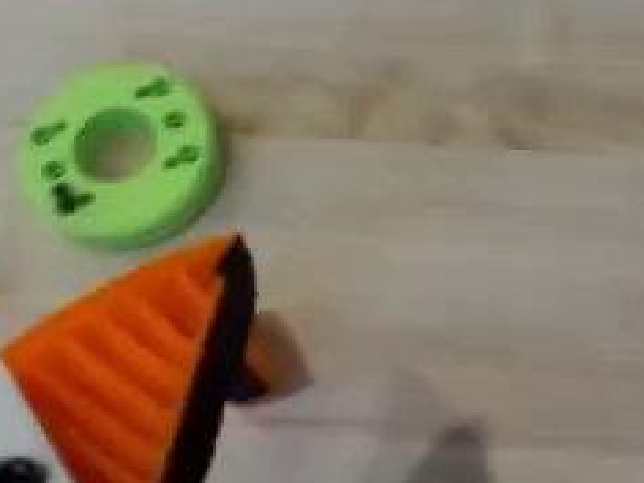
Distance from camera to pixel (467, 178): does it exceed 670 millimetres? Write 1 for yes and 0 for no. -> 0
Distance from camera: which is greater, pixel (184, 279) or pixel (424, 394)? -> pixel (424, 394)
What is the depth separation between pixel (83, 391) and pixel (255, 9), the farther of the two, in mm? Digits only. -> 335
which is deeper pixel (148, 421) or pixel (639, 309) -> pixel (639, 309)
